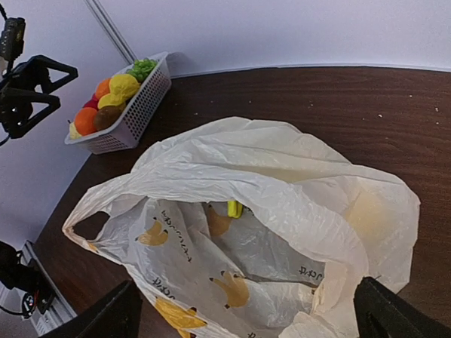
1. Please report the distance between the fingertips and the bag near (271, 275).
Roughly 0.237 m.
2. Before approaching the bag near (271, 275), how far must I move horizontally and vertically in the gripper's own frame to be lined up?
Right by 0.034 m; down by 0.172 m.
